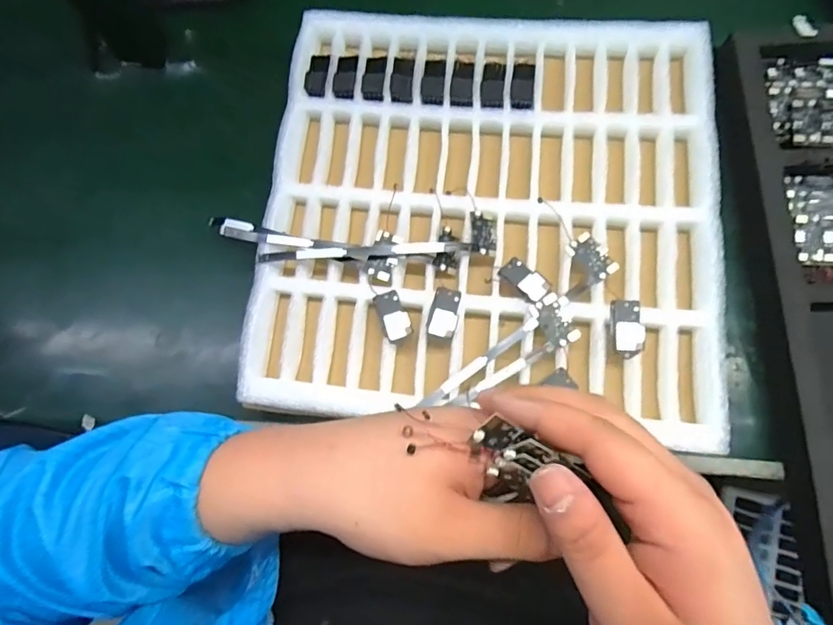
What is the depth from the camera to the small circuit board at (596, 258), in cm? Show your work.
Edges: (574, 238), (605, 279)
Real size across the view ≈ 3.8 cm
Size in the image = √((605 − 574)² + (279 − 238)²) = 51 px
Focal length ≈ 490 px
Depth = focal length × real size / size in the image = 490 × 3.8 / 51 = 36.5 cm
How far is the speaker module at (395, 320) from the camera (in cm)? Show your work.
Edges: (384, 292), (402, 339)
Real size across the view ≈ 3.7 cm
Size in the image = √((402 − 384)² + (339 − 292)²) = 50 px
Depth = focal length × real size / size in the image = 490 × 3.7 / 50 = 36.3 cm
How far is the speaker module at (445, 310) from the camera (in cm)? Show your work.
Edges: (450, 289), (439, 339)
Real size across the view ≈ 3.8 cm
Size in the image = √((450 − 439)² + (339 − 289)²) = 51 px
Depth = focal length × real size / size in the image = 490 × 3.8 / 51 = 36.5 cm
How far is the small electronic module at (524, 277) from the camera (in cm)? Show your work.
Edges: (505, 263), (545, 296)
Real size across the view ≈ 3.8 cm
Size in the image = √((545 − 505)² + (296 − 263)²) = 52 px
Depth = focal length × real size / size in the image = 490 × 3.8 / 52 = 35.8 cm
